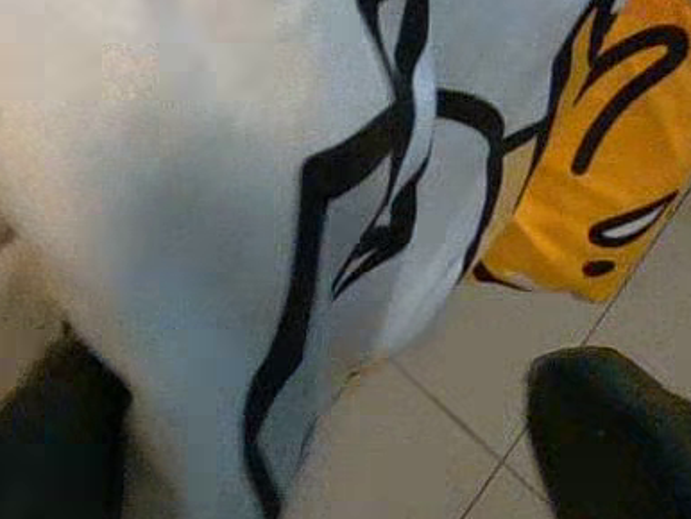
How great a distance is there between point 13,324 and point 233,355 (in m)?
0.029

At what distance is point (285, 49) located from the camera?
0.075 meters

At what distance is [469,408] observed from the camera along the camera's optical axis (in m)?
0.700

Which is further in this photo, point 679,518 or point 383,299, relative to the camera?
point 383,299

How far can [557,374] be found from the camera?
9.8 cm

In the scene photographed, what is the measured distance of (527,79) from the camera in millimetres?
165

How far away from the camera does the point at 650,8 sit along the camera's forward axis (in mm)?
219

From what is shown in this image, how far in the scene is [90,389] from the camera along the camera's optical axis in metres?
0.076

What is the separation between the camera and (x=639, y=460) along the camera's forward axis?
0.076 metres

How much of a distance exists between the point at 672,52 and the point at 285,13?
0.186m

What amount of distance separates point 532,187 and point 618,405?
17.4 cm

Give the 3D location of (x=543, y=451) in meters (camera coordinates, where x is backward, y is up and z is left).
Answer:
(-0.101, -0.026, -0.027)

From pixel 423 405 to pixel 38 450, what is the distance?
64.2 cm

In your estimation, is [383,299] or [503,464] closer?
[383,299]

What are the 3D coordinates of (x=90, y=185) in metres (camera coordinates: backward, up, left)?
(-0.065, 0.007, 0.023)

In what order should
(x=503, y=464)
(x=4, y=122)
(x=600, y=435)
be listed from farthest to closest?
(x=503, y=464) > (x=600, y=435) > (x=4, y=122)

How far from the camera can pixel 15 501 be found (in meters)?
0.060

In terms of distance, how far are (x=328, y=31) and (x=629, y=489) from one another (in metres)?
0.058

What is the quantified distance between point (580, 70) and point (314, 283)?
0.424ft

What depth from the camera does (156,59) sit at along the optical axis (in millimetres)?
66

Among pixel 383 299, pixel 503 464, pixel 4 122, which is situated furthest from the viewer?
pixel 503 464

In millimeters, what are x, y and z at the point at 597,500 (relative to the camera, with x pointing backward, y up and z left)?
(-85, -28, -29)

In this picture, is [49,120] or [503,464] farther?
[503,464]
